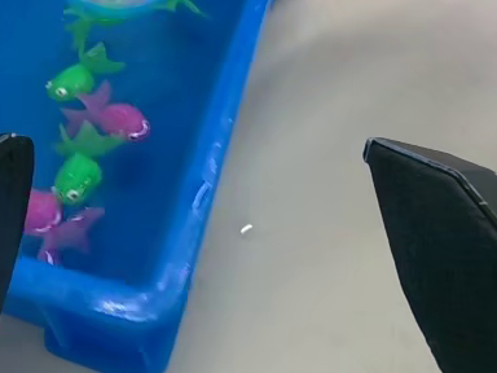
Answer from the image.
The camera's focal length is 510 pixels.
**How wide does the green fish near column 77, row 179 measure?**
about 1.5 centimeters

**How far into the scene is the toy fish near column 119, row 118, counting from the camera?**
about 21.9 centimeters

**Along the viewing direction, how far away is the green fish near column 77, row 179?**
about 19.8 centimeters

